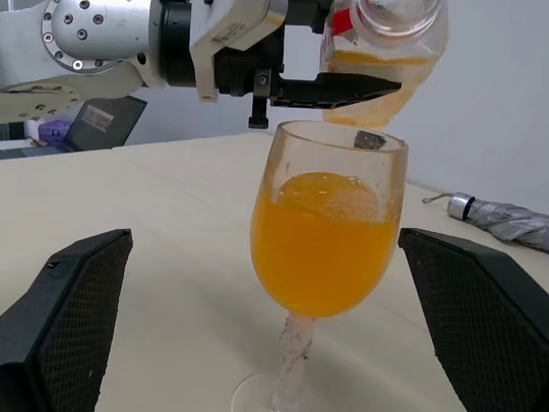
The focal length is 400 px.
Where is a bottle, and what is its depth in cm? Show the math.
Location: (385, 33)
Edge pixels: (322, 43), (446, 43)
Size in pixels = 446 − 322 = 124 px
Physical size ≈ 6.0 cm
Depth = focal length × physical size ÷ size in pixels = 400 × 6.0 ÷ 124 = 19.4 cm
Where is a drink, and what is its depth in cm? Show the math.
Location: (322, 246)
Edge pixels: (252, 231), (390, 258)
Size in pixels = √((390 − 252)² + (258 − 231)²) = 141 px
Physical size ≈ 6.4 cm
Depth = focal length × physical size ÷ size in pixels = 400 × 6.4 ÷ 141 = 18.2 cm
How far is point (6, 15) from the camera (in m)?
0.23
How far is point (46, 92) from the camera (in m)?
0.24
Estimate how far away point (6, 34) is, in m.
0.23
